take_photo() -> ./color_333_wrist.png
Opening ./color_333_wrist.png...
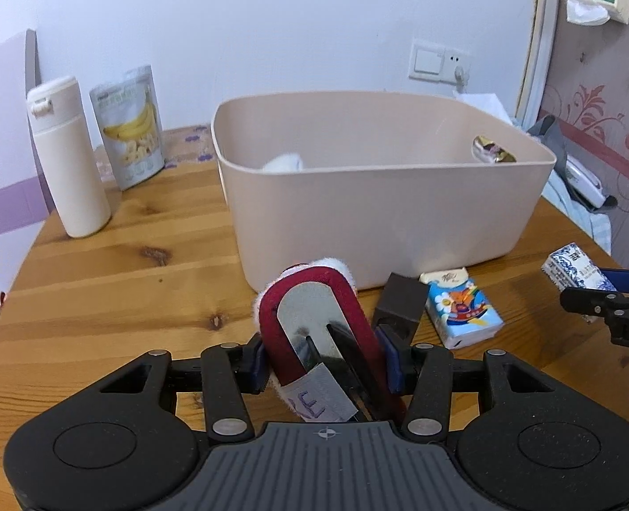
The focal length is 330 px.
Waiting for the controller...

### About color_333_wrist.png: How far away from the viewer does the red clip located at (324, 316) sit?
0.12 m

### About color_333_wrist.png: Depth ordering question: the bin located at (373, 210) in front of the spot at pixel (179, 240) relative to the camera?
yep

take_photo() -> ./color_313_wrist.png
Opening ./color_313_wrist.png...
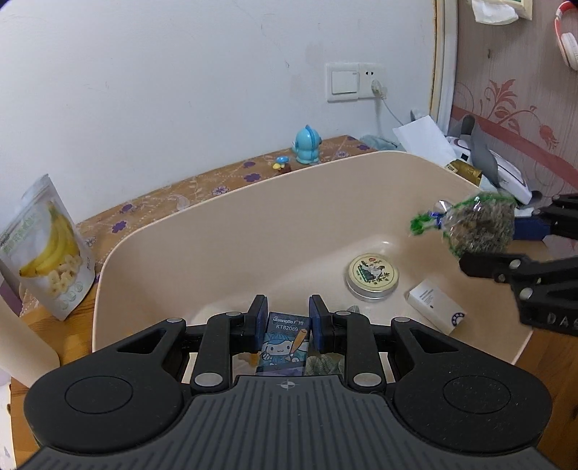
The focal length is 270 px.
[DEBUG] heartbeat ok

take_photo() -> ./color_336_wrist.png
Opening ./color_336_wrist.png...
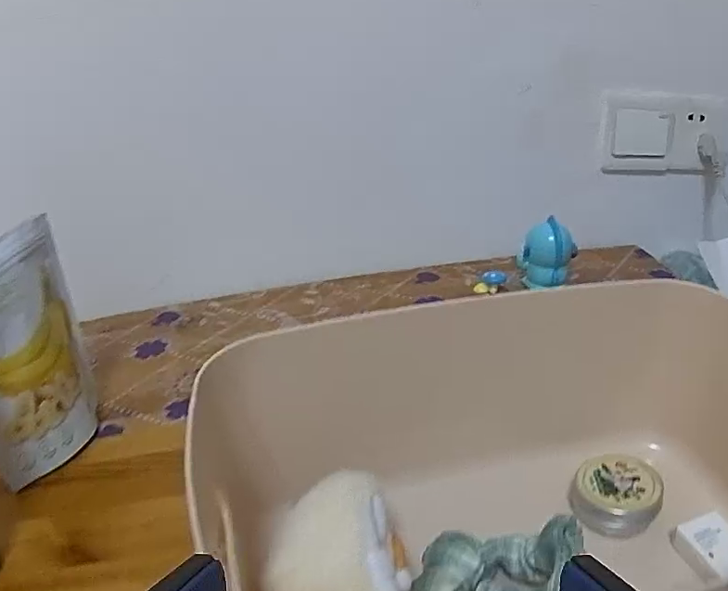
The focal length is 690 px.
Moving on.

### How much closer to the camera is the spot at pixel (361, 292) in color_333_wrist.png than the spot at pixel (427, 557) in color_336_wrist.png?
0.05 m

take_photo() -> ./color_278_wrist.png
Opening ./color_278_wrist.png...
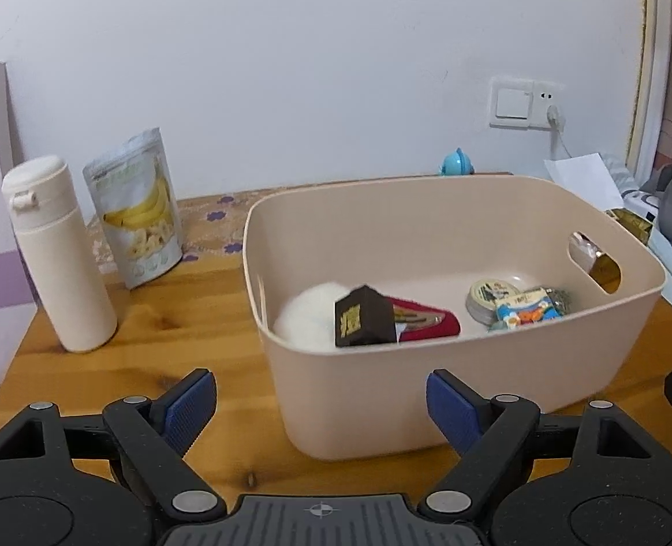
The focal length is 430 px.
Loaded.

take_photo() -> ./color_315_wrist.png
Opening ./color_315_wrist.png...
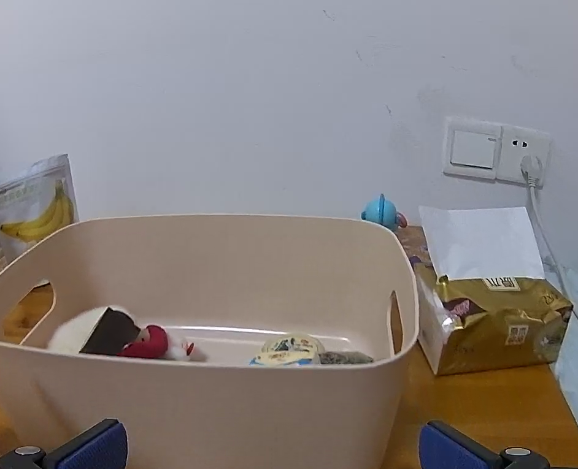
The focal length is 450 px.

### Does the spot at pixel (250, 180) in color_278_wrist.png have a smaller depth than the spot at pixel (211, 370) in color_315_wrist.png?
nope

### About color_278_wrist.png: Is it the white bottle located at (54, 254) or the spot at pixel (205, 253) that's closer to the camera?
the white bottle located at (54, 254)

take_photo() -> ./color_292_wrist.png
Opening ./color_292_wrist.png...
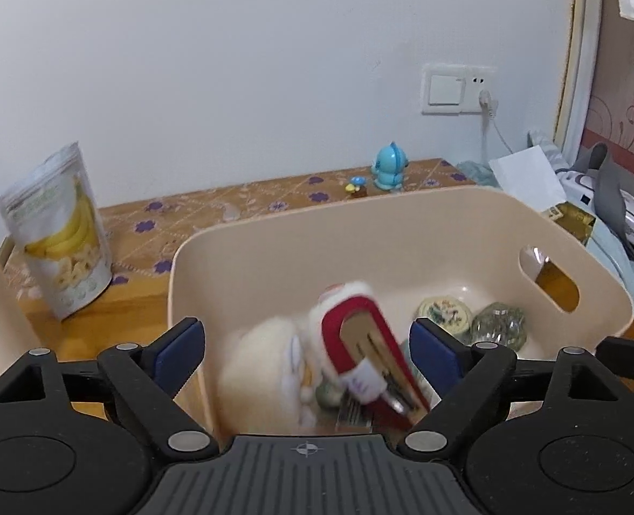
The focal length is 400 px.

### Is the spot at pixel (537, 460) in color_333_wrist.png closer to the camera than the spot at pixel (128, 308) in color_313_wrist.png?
yep

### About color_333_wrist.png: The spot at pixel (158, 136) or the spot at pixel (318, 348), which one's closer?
the spot at pixel (318, 348)

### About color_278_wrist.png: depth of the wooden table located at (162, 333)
0.39 m

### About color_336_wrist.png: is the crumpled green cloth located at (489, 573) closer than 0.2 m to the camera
nope

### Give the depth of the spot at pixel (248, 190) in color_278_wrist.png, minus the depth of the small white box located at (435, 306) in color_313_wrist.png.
0.45 m

